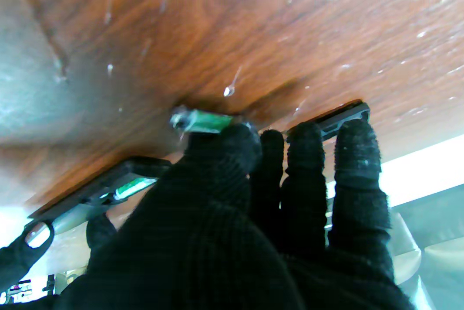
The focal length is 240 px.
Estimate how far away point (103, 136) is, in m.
0.114
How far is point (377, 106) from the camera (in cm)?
17.0
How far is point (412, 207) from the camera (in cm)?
43.3
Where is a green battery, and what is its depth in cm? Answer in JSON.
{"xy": [189, 120], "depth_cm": 11.0}
